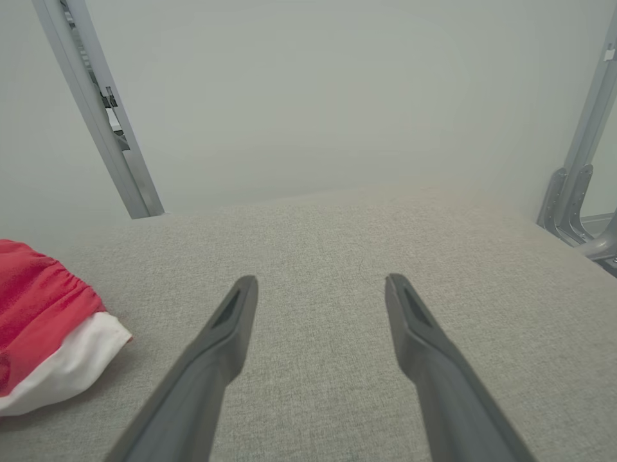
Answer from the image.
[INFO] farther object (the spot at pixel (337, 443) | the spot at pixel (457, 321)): the spot at pixel (457, 321)
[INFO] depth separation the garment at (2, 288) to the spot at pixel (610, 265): 52 centimeters
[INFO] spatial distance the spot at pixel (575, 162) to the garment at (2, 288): 101 centimeters
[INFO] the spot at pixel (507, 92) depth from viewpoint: 66 centimeters
